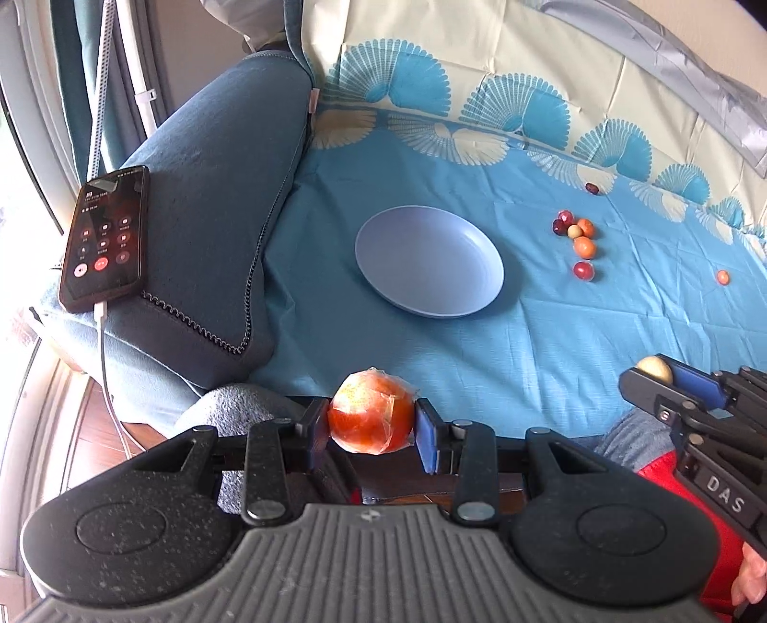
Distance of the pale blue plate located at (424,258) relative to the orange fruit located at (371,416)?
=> Roughly 14.7 inches
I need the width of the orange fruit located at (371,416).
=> Roughly 1.3 inches
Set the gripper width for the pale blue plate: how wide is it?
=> Roughly 7.9 inches
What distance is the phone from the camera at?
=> Roughly 9.1 inches
